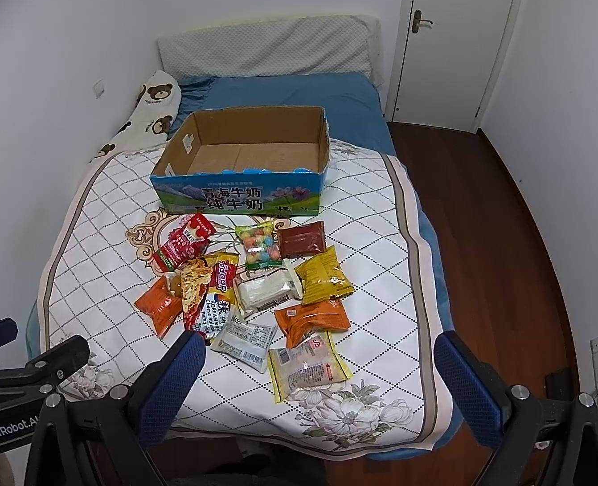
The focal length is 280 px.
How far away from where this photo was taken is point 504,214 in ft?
4.939

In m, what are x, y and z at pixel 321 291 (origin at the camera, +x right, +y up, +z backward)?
(0.037, -0.083, -0.460)

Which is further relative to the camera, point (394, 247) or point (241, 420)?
point (394, 247)

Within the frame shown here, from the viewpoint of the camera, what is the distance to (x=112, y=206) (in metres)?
0.570

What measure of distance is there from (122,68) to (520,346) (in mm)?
2856

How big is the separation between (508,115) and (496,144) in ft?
0.982

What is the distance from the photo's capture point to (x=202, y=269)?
1.625 ft

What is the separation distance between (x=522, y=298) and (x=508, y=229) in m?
0.504

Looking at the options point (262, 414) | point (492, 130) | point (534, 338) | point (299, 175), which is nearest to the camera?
point (262, 414)

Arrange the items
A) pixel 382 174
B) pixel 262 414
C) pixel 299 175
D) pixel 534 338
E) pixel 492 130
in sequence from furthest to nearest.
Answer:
1. pixel 492 130
2. pixel 534 338
3. pixel 382 174
4. pixel 299 175
5. pixel 262 414

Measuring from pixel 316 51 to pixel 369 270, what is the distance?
1.637 meters

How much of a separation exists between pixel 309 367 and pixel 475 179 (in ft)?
6.328

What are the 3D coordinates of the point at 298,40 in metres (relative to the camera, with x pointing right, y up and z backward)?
(-0.034, 1.314, -1.417)

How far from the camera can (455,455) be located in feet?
2.675

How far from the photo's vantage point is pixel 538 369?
37.75 inches

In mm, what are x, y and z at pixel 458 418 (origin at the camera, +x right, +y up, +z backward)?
(300, -340, -378)

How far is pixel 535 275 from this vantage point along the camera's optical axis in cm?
126.1

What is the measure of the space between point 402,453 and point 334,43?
6.525 feet

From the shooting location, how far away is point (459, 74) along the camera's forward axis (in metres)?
1.562

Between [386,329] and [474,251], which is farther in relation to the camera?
[474,251]

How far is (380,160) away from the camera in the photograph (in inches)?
28.03

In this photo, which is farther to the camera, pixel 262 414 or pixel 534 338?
pixel 534 338

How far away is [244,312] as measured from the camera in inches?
18.76
